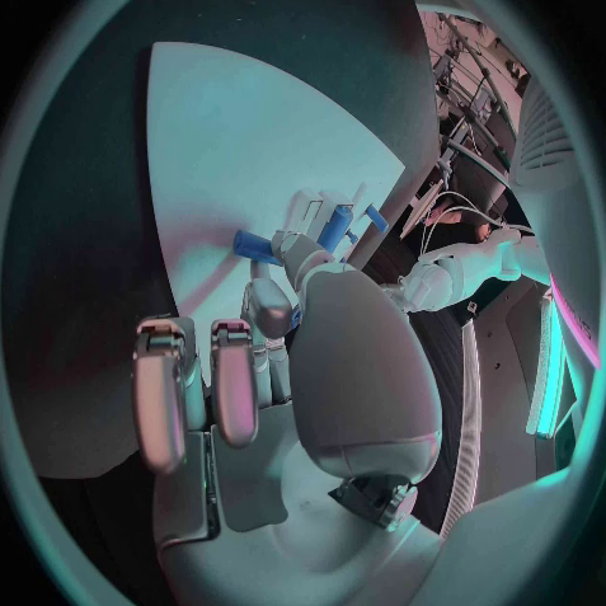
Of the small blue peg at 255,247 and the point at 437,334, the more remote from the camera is the point at 437,334.
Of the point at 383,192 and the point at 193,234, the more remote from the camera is the point at 383,192.
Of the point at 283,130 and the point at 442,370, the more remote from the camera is the point at 442,370.
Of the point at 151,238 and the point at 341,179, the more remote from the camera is the point at 341,179.
